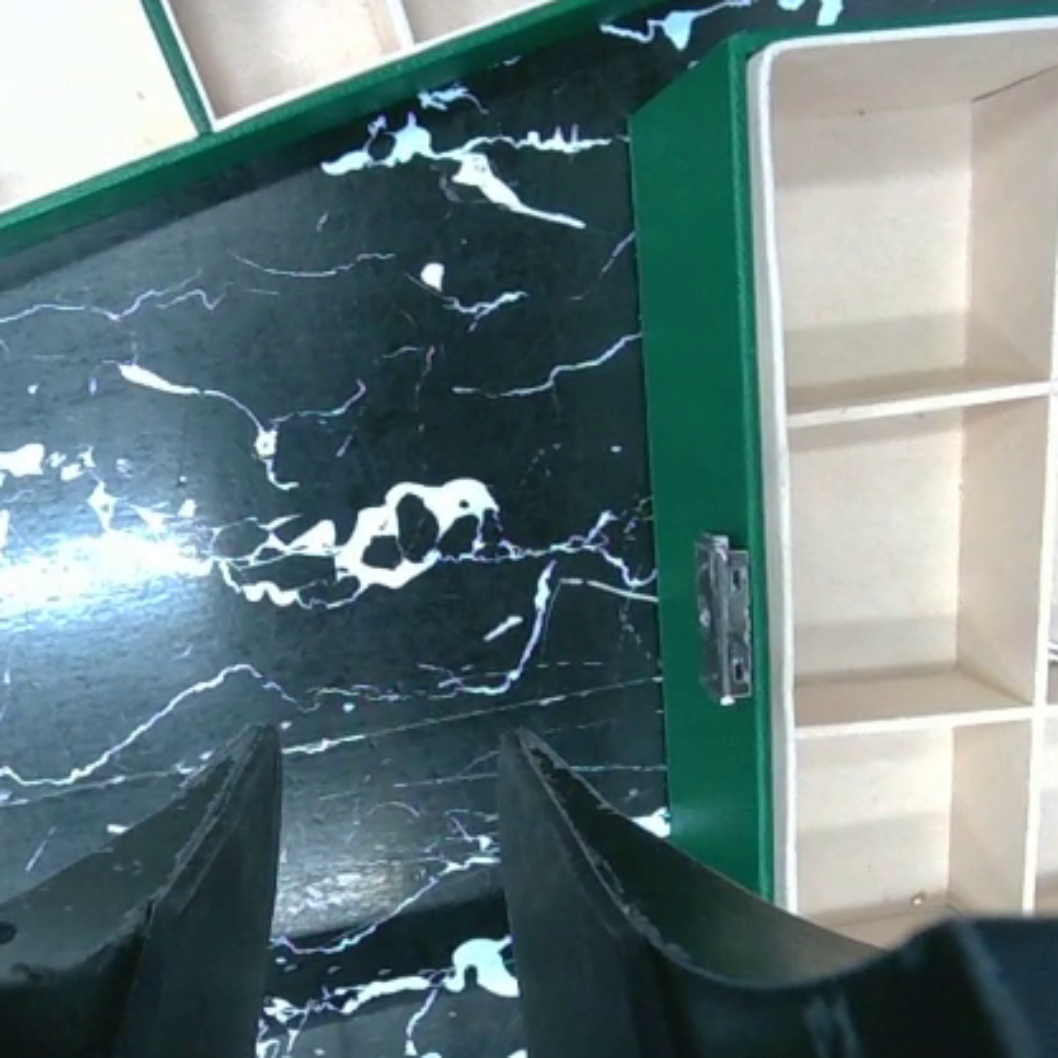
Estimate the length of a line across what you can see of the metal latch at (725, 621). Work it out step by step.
True size ≈ 3.6 cm
Endpoints: (725, 536), (725, 704)
Size in the image = 704 − 536 = 168 px
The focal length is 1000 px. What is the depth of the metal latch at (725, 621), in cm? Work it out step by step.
Distance from the camera = focal length × true size / size in the image = 1000 × 3.6 / 168 = 21.4 cm
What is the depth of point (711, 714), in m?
0.24
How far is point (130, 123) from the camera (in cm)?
22.6
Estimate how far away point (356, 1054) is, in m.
0.29
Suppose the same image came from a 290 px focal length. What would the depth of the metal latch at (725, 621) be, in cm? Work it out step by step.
Distance from the camera = focal length × true size / size in the image = 290 × 3.6 / 168 = 6.2 cm
